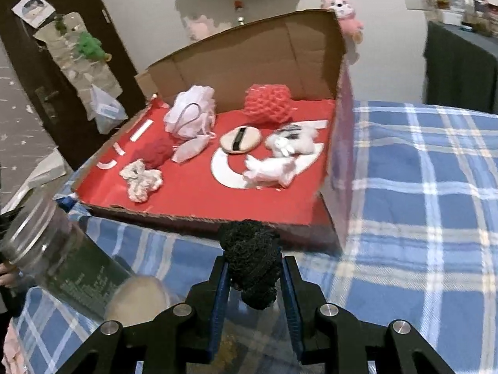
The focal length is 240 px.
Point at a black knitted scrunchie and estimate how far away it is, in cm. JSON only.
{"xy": [249, 244], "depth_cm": 10.7}
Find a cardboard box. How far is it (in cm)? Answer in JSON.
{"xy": [297, 51], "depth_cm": 28.9}
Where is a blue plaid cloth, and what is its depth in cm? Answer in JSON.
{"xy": [459, 241], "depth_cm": 12.8}
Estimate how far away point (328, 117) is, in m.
0.295
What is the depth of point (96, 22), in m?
1.046
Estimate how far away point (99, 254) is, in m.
0.151
